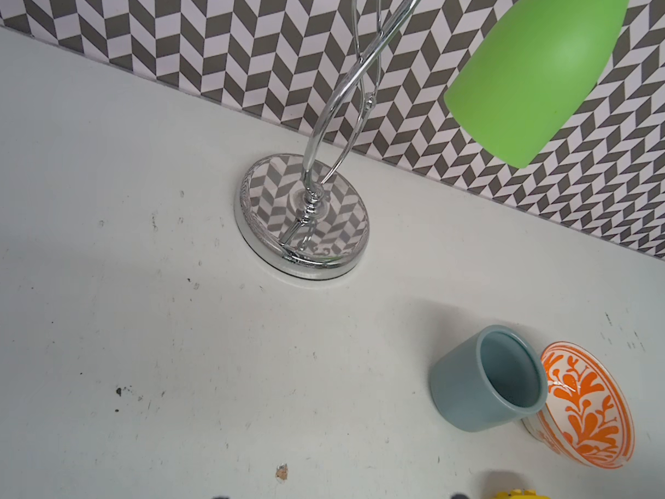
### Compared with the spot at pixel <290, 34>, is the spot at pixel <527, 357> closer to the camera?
yes

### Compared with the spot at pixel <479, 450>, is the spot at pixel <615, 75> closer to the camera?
no

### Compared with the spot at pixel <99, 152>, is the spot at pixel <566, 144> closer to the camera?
no

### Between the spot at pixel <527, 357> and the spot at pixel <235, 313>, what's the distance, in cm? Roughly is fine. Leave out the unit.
26

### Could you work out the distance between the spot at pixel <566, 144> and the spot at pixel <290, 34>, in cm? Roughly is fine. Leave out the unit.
39

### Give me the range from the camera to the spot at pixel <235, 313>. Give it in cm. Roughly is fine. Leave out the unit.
32

